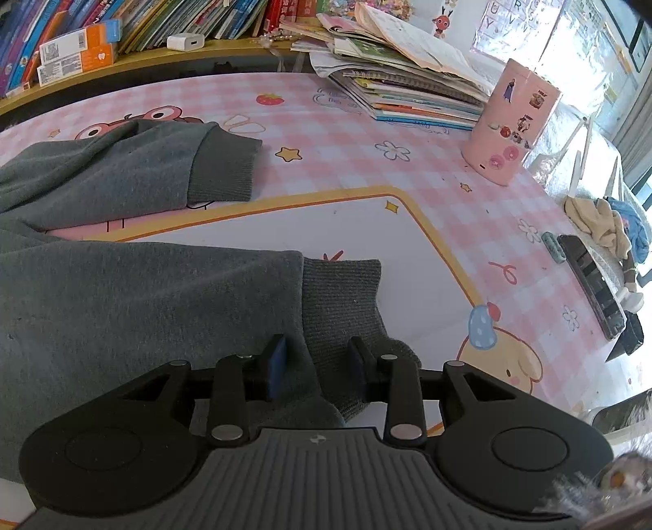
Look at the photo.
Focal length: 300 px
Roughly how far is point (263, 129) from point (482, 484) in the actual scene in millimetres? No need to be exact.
Somewhere around 336 mm.

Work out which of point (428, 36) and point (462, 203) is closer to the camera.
point (462, 203)

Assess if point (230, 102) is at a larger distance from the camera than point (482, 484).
yes

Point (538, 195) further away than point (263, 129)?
yes

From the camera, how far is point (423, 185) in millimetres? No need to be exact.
Point (423, 185) sits about 294 mm away.

